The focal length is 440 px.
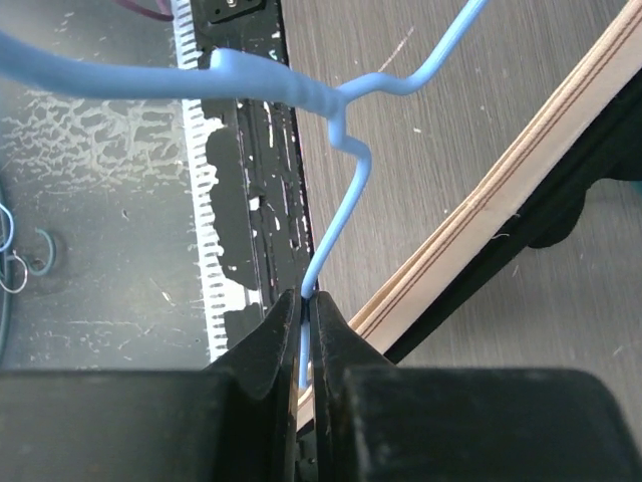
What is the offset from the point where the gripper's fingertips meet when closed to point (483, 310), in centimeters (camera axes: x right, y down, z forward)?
(14.5, 4.0, 22.5)

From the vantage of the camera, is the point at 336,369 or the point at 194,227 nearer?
the point at 336,369

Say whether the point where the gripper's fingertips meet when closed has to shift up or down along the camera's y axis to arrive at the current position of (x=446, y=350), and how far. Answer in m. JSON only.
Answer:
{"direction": "down", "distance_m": 0.077}

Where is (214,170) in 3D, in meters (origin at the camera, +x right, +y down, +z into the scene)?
(-0.115, -0.076, 0.467)

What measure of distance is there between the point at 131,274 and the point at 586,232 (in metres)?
0.458

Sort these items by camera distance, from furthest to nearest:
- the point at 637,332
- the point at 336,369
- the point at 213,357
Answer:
the point at 213,357 → the point at 637,332 → the point at 336,369

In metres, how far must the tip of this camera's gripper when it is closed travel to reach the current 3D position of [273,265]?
0.295

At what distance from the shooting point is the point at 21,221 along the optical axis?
1.829 feet

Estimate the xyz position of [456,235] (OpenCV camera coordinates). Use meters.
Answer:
(0.051, -0.002, 0.163)

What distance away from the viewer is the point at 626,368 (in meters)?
0.338

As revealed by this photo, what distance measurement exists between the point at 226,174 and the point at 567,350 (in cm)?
35.7

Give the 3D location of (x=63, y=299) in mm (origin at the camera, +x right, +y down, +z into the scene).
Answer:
(-319, 73, 528)

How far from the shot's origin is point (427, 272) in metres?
0.170

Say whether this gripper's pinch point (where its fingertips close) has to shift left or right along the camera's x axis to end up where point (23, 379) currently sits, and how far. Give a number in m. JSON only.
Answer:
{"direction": "left", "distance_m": 0.018}

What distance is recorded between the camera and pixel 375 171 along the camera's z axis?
0.412 meters

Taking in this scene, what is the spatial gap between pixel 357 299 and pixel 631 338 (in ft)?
0.724

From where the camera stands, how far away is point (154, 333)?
0.481 metres

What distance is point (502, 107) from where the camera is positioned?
1.240ft

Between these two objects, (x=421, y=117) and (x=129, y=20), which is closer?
(x=421, y=117)

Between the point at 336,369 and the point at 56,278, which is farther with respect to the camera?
the point at 56,278

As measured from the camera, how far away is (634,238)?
1.118ft

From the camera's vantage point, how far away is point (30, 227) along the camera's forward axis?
552mm

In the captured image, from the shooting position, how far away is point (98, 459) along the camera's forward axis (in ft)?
0.097

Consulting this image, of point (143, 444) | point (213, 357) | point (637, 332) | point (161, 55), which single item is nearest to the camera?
point (143, 444)

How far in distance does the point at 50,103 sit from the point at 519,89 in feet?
1.811

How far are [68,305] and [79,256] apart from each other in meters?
0.063

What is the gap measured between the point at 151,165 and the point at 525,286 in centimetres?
40.6
